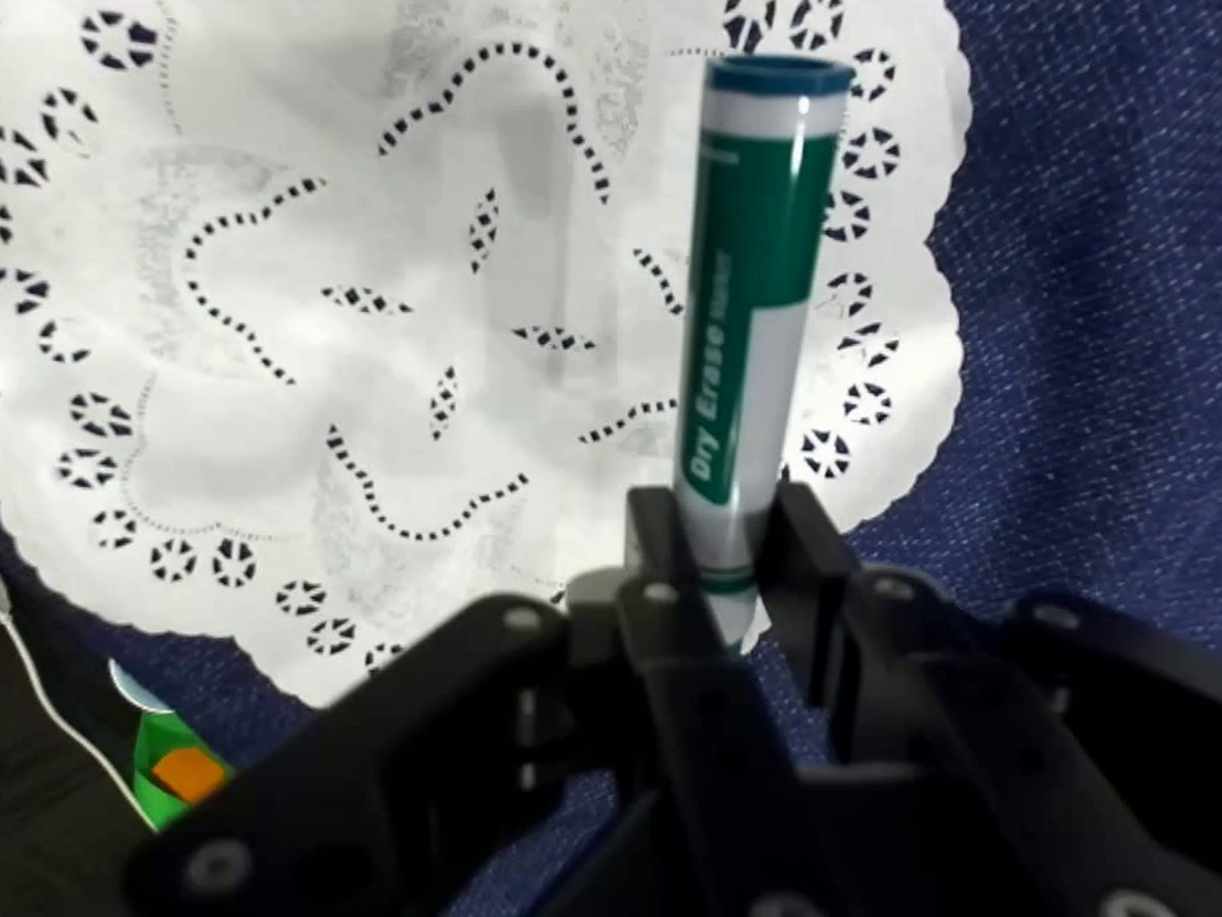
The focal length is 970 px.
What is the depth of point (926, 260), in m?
0.240
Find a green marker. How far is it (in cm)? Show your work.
Pixel: (762, 307)
Edges: (684, 339), (798, 357)
Size in the image = sqrt((798 - 684)^2 + (357 - 339)^2) = 115 px
Actual size: about 1.6 cm
Distance = focal length * actual size / size in the image = 970 * 1.6 / 115 = 13.5 cm
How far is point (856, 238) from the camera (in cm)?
23.7
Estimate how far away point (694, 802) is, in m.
0.082
